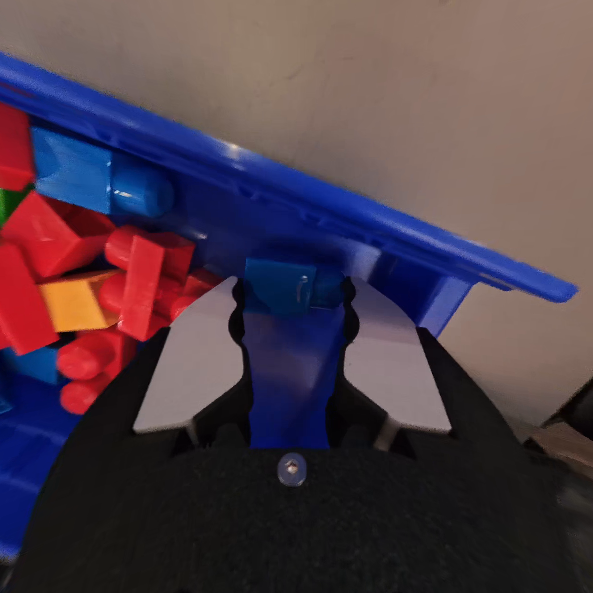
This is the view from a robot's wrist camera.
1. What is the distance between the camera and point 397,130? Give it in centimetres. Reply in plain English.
In this image, the depth of point 397,130 is roughly 13.6 centimetres.
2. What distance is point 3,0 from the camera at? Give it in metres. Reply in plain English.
Relative to the camera, point 3,0 sits at a depth of 0.127 metres.
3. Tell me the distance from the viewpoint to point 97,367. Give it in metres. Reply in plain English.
Along the camera's viewing axis, point 97,367 is 0.161 metres out.
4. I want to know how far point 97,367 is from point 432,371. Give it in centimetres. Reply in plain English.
Point 97,367 and point 432,371 sit about 19.2 centimetres from each other.
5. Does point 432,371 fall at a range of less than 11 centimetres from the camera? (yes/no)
Yes
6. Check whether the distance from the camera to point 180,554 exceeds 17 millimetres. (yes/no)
Yes
